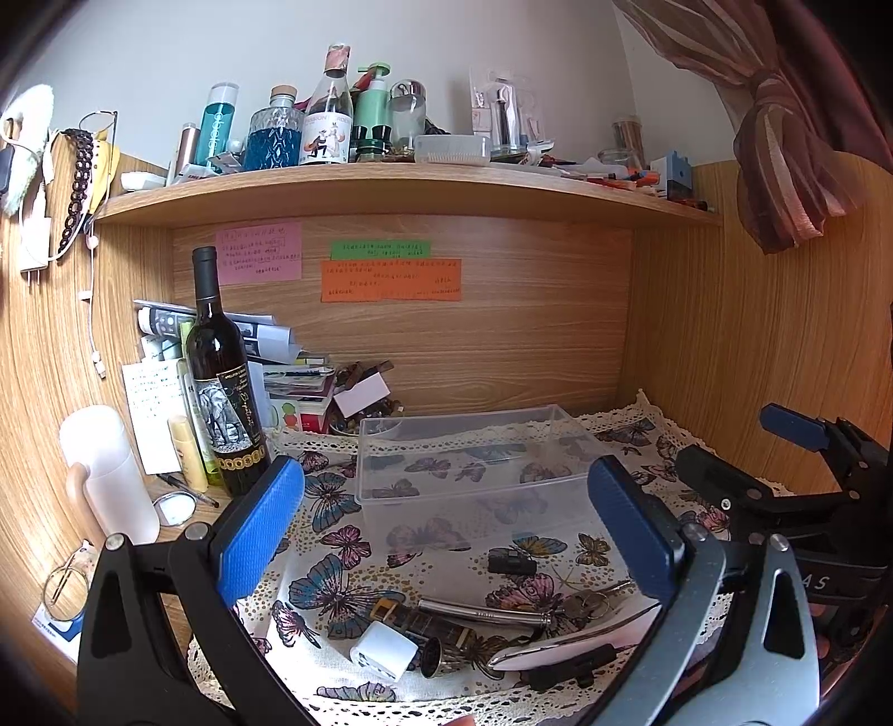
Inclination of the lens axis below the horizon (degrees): 19°
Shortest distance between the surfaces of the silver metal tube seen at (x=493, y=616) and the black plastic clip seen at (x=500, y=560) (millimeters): 49 millimetres
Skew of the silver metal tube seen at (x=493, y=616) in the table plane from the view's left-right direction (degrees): 12°
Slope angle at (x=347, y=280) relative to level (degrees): 89°
